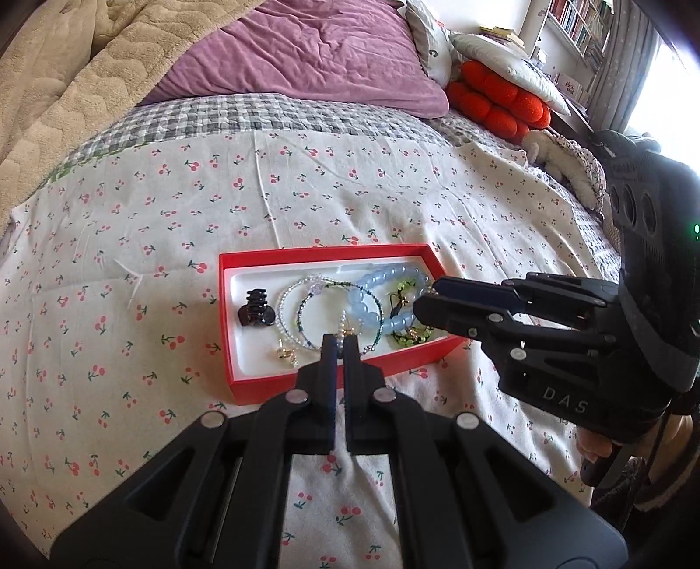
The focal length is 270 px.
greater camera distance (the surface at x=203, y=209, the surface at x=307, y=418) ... The surface at x=203, y=209
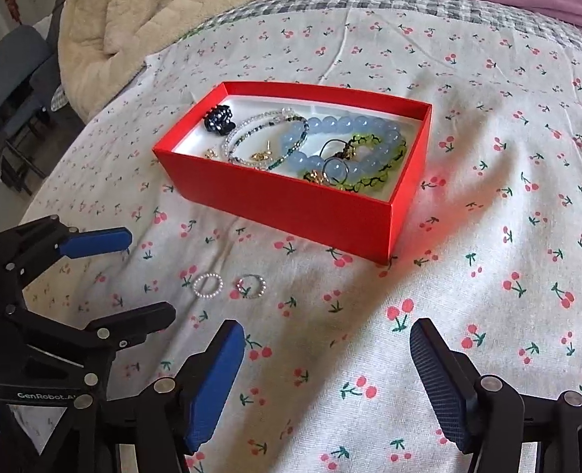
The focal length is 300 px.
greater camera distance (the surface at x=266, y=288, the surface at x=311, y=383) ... The surface at x=266, y=288
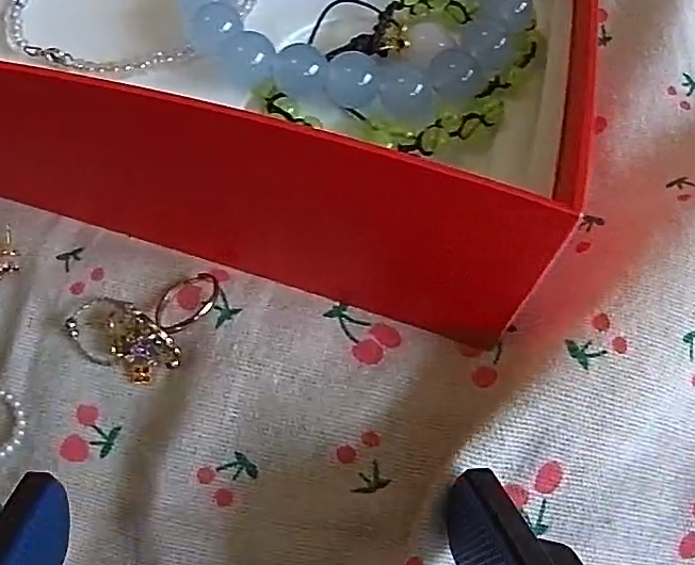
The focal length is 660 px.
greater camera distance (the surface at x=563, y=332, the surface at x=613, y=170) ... The surface at x=613, y=170
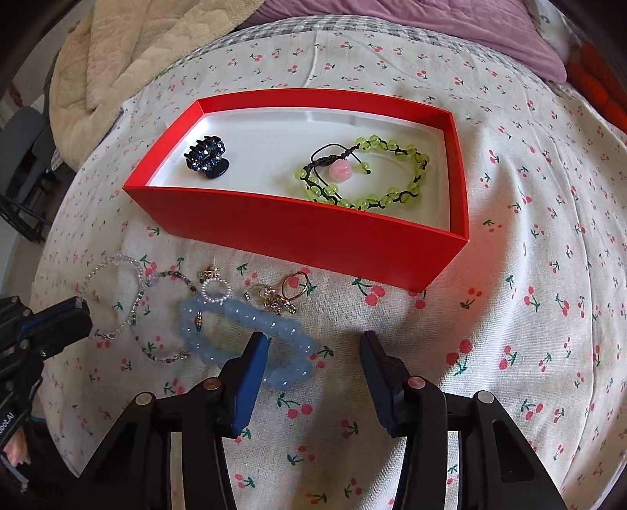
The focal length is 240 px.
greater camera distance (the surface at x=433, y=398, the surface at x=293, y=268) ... The surface at x=293, y=268
